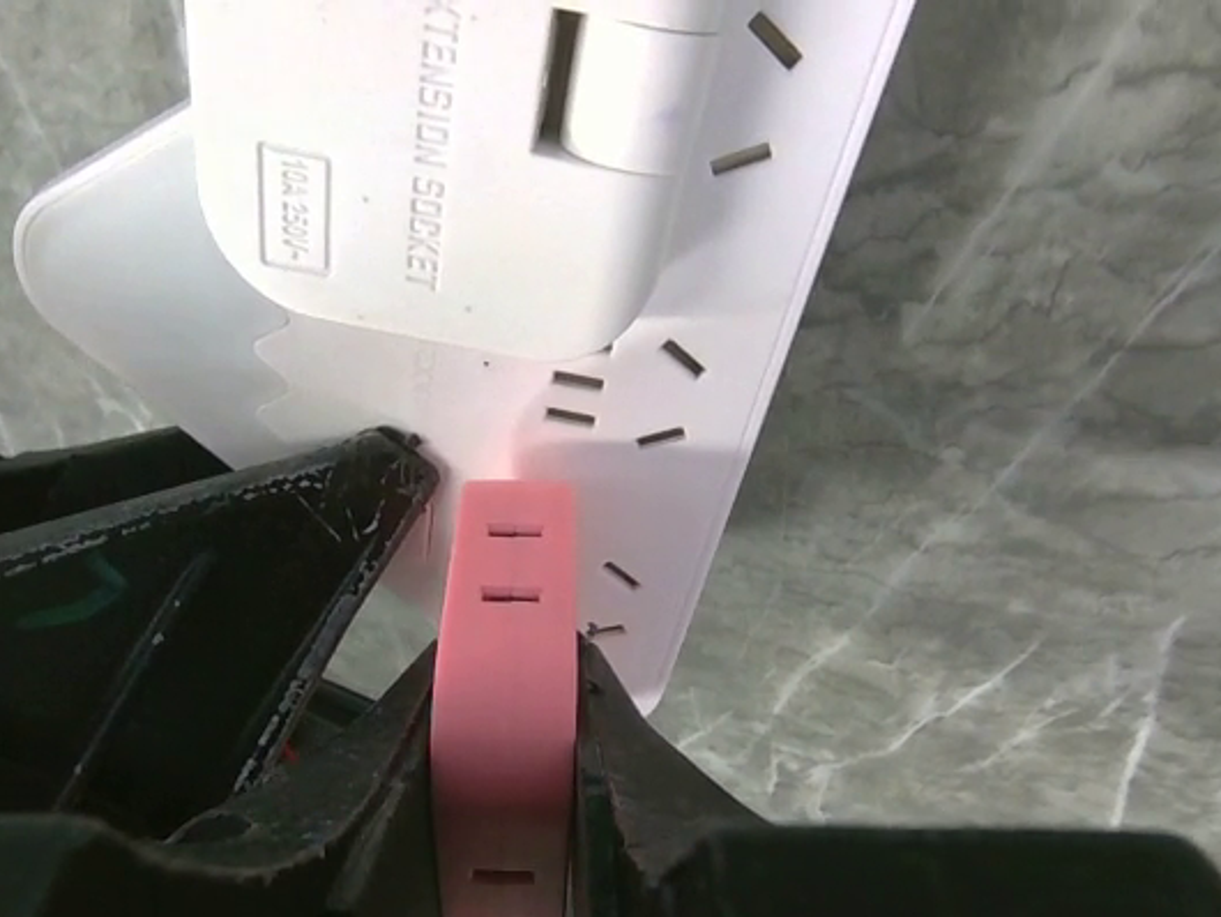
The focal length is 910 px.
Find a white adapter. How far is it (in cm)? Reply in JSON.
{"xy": [461, 167], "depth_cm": 10.0}
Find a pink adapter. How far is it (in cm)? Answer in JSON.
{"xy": [507, 643], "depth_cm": 10.7}
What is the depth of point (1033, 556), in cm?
17.3
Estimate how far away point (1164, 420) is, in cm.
14.6
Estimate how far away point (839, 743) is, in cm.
23.7
